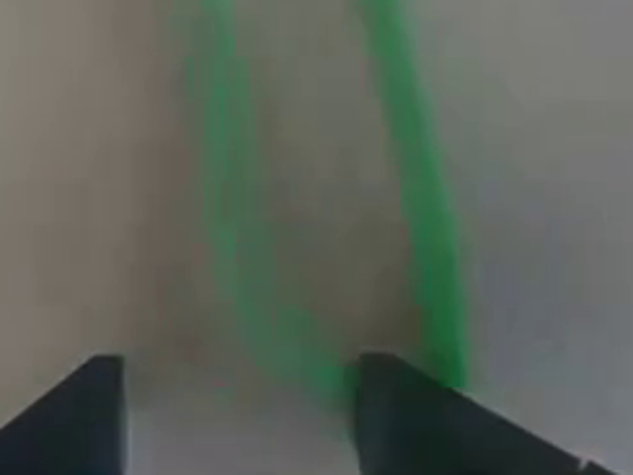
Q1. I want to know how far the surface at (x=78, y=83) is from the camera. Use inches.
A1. approximately 3.9 in

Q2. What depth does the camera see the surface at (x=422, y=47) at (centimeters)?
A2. approximately 10.5 cm

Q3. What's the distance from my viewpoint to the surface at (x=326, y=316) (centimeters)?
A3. approximately 10.9 cm

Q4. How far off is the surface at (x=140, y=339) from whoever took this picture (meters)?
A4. approximately 0.106 m

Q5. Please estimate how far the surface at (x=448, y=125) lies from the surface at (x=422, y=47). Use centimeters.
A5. approximately 1.0 cm

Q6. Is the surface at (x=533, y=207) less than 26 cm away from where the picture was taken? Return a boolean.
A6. true

